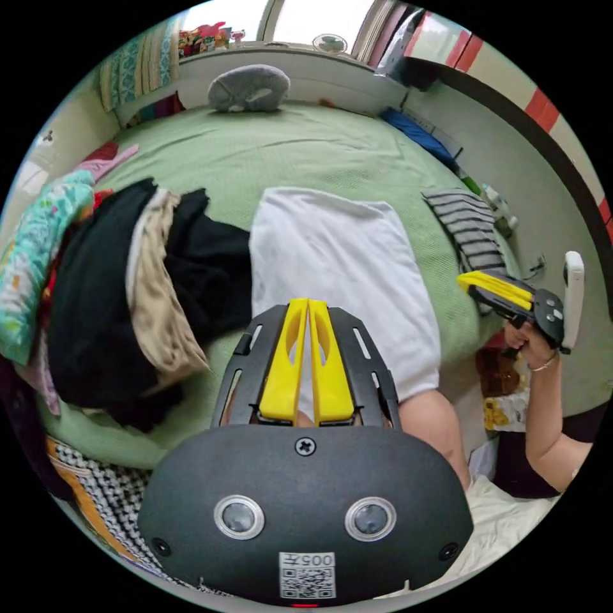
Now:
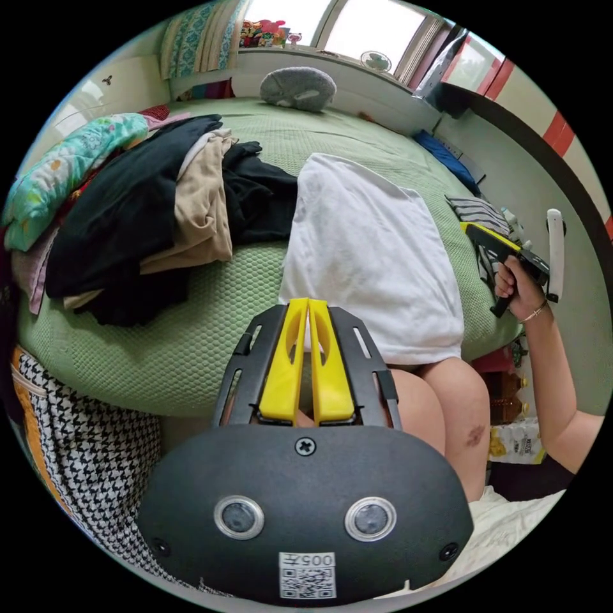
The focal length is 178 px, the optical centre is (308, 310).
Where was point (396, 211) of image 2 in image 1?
[364, 244]
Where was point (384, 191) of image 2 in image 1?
[350, 216]
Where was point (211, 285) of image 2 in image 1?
[200, 383]
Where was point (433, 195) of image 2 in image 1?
[407, 196]
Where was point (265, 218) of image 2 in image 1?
[227, 304]
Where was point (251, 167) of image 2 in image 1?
[201, 239]
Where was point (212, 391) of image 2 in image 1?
hidden
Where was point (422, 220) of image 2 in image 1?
[394, 242]
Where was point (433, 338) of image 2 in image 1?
[405, 380]
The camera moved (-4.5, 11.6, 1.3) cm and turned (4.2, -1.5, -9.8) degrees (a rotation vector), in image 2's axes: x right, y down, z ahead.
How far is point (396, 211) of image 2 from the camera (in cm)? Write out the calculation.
Match in image 1: (364, 244)
Lens distortion: too large to triangulate
Depth by eye ≈ 30.8 cm
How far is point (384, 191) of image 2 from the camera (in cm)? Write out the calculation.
Match in image 1: (350, 216)
Lens distortion: too large to triangulate
Depth by eye ≈ 31.7 cm
